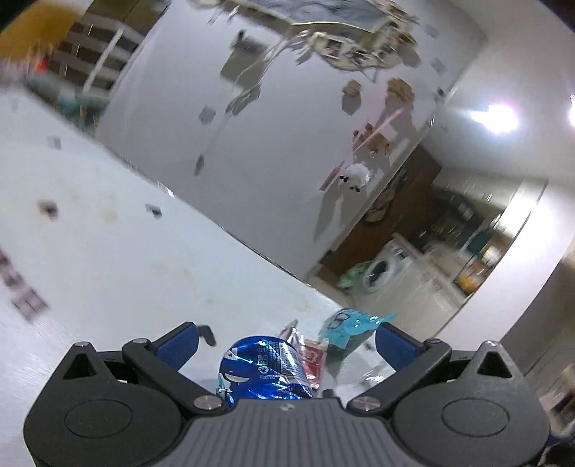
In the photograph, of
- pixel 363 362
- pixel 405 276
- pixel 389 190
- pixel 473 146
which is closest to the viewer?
pixel 363 362

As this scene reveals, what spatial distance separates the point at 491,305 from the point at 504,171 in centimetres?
124.3

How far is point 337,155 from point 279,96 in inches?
11.85

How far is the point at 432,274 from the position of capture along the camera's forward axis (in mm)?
1988

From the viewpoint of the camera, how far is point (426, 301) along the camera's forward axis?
74.43 inches

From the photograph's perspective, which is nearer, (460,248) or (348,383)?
(348,383)

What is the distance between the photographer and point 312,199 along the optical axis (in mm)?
964

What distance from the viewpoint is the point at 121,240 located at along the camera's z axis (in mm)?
272

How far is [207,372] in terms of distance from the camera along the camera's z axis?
8.40 inches

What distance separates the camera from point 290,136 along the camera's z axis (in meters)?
0.881

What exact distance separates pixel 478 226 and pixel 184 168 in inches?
109.33

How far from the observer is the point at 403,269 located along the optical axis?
2405 mm

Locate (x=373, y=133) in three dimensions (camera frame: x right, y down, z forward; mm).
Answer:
(310, -460, 842)

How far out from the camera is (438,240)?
2.864m

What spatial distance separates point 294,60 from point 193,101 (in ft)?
1.333

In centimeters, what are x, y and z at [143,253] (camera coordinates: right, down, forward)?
(-16.9, -1.0, 28.4)

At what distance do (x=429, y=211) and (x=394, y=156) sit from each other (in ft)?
8.461

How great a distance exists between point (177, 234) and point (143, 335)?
20.0 cm

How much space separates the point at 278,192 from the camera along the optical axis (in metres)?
0.960

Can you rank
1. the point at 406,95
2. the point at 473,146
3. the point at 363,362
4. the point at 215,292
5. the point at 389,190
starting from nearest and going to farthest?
1. the point at 215,292
2. the point at 363,362
3. the point at 406,95
4. the point at 473,146
5. the point at 389,190

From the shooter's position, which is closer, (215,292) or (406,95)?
(215,292)

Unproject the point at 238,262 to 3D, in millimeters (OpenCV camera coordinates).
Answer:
(-76, 0, 415)

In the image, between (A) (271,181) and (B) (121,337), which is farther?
(A) (271,181)
